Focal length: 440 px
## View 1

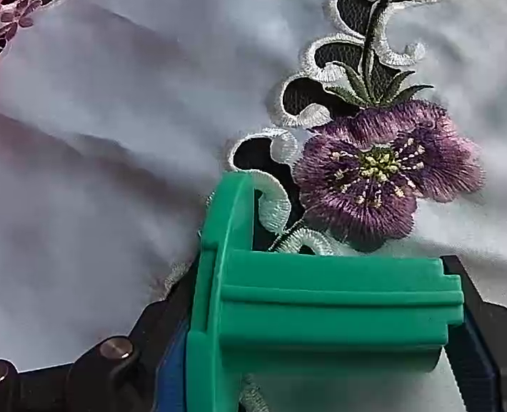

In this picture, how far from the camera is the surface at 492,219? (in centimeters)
12.1 centimetres

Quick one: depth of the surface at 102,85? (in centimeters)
15.3 centimetres

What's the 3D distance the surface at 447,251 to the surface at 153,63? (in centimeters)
12.0 centimetres

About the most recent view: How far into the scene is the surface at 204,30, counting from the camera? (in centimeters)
15.8 centimetres

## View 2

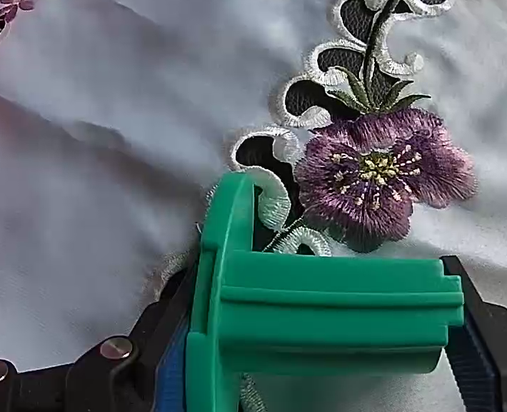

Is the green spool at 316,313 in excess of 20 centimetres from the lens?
no

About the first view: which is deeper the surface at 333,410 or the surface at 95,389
the surface at 333,410

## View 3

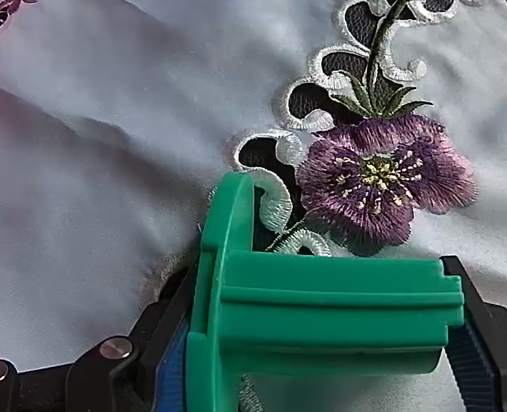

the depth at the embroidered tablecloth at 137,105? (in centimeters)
14.4 centimetres

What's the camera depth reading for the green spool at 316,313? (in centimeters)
9.1 centimetres

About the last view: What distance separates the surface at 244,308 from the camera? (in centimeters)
9.3 centimetres

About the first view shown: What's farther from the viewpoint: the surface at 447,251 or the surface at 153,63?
the surface at 153,63

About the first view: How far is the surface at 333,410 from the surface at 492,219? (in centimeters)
7.5 centimetres

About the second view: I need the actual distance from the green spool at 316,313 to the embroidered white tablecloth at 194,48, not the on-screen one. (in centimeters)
10.8 centimetres

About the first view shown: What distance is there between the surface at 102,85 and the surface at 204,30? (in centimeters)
4.4 centimetres

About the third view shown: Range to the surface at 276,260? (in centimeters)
9.9 centimetres

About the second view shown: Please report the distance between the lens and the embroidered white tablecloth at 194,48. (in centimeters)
15.5 centimetres

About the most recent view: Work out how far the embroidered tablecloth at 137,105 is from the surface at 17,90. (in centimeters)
5.1 centimetres

